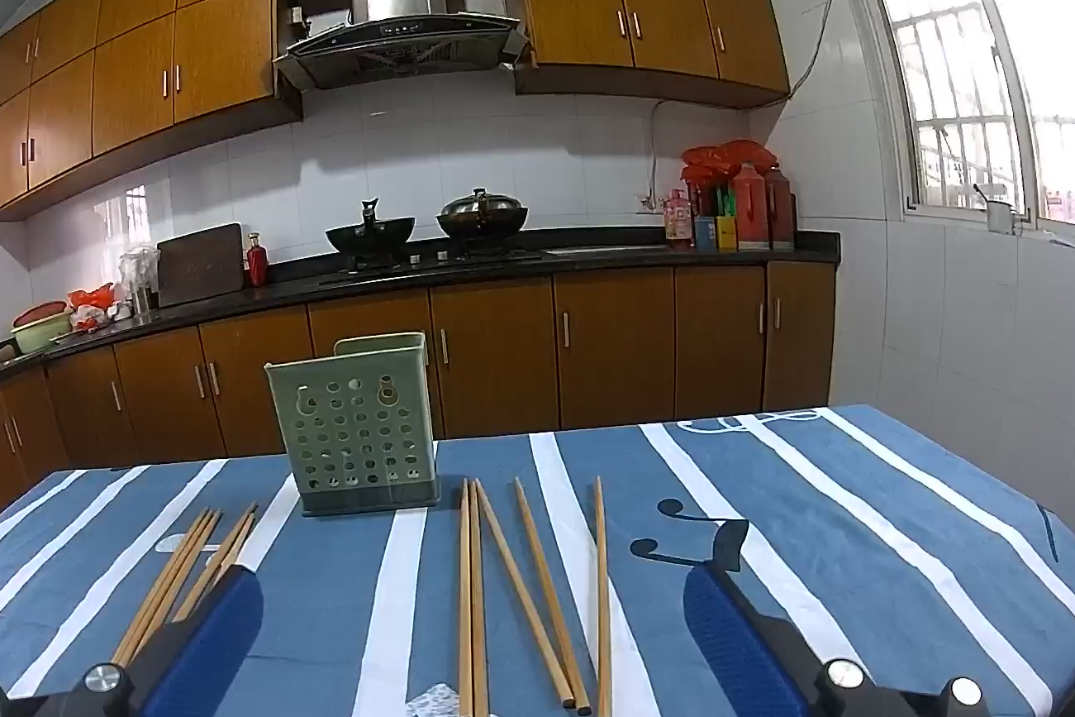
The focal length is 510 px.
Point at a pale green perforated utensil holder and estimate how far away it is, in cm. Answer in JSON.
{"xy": [355, 413], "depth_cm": 40.6}
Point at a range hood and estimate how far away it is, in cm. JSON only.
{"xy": [401, 32], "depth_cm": 128.3}
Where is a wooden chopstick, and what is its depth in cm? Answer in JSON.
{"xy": [544, 574], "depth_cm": 33.2}
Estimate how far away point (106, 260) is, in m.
1.81
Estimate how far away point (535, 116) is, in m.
1.79
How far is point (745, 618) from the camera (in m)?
0.08
